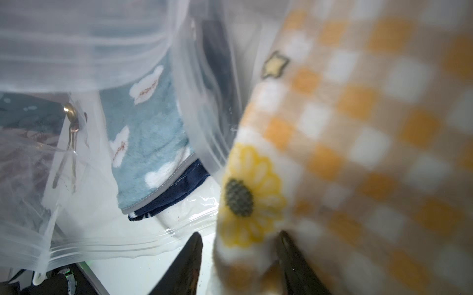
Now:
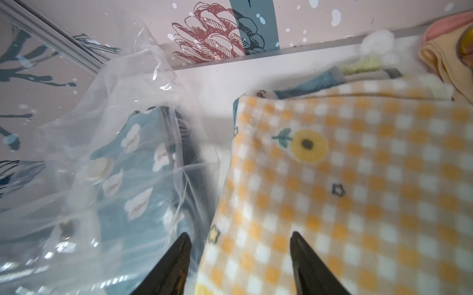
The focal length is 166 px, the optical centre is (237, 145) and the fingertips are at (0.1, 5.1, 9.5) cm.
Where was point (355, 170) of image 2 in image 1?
out of view
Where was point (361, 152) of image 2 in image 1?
out of view
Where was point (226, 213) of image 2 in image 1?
[305, 28]
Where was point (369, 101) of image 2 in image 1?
out of view
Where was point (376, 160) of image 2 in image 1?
out of view
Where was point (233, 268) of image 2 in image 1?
[317, 116]
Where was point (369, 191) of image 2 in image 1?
out of view
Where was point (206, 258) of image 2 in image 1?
[257, 104]
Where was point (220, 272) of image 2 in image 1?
[286, 126]
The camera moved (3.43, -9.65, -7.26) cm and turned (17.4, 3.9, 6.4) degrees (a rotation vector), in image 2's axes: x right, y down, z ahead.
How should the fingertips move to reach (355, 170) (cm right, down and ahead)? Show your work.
Match in image 1: out of view, so can't triangulate
Depth ≈ 15.5 cm
Right of the camera ≈ 11.0 cm
Down from the camera ≈ 2.1 cm
From the fingertips = (right, down, depth) − fingertips = (11.0, 2.1, 15.5) − (0.1, 5.1, 9.5) = (10.9, -3.0, 6.0) cm
Is that point where the fingertips would close? no
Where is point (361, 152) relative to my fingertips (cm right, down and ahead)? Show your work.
Match in image 1: out of view, so can't triangulate
Depth ≈ 15.8 cm
Right of the camera = (x − centre x) × depth ÷ focal length = (361 − 237) × 15.8 ÷ 166 = 11.8 cm
Down from the camera = (y − centre y) × depth ÷ focal length = (152 − 145) × 15.8 ÷ 166 = 0.7 cm
From the fingertips = (right, down, depth) − fingertips = (11.8, 0.7, 15.8) − (0.1, 5.1, 9.5) = (11.7, -4.4, 6.3) cm
Is that point where the fingertips would close? no
